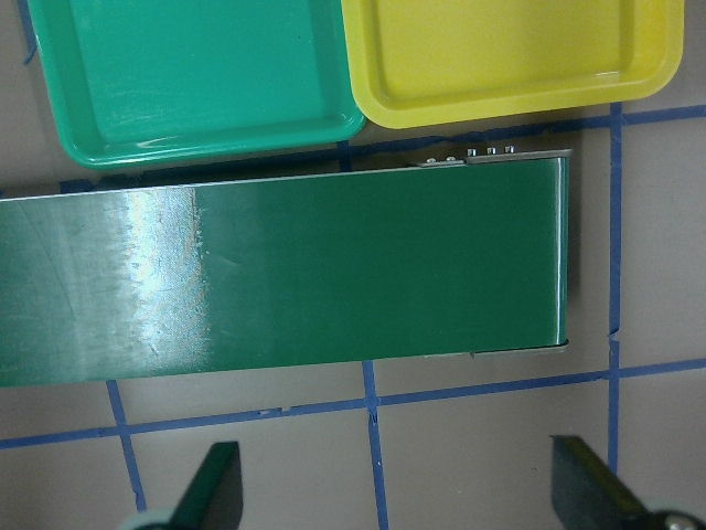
The camera sees the surface at (449, 137) at a depth of 17 in.
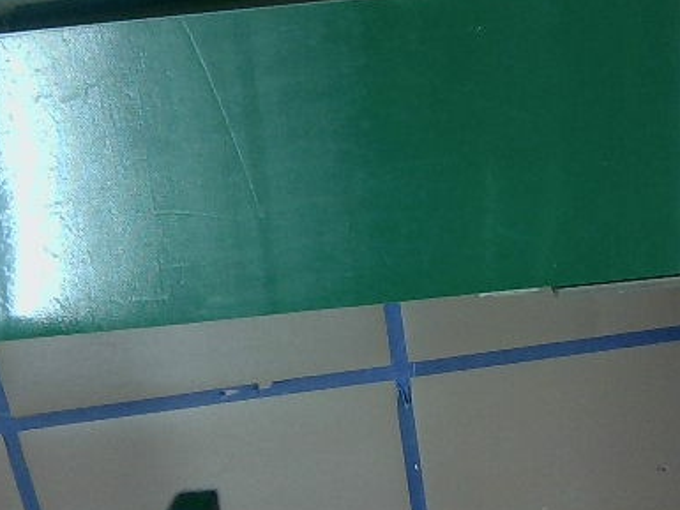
The camera sees the surface at (444, 452) at a depth of 21 in.
